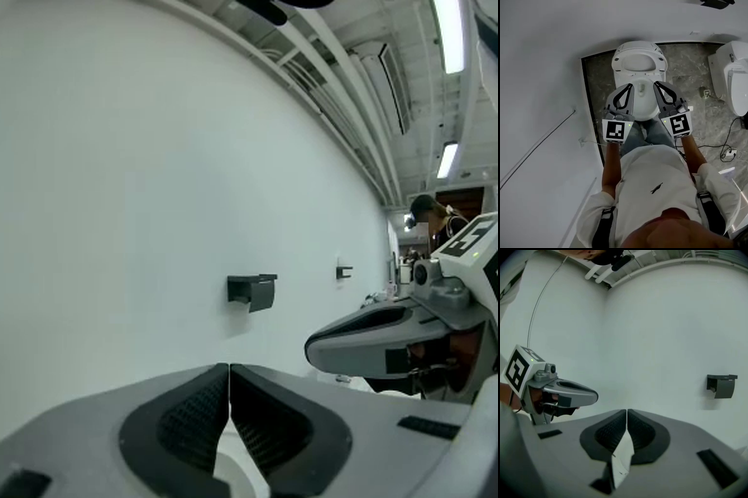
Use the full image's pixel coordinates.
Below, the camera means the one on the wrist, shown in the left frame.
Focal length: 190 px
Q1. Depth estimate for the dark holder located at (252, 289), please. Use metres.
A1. 0.638 metres

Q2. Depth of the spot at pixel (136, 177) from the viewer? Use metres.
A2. 0.496 metres

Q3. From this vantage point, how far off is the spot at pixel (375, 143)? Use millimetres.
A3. 2037 millimetres

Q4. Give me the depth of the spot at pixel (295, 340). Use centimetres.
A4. 99.6 centimetres

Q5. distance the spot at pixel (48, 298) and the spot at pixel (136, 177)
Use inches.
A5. 16.0 inches

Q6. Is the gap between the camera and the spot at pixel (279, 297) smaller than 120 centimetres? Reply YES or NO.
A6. YES

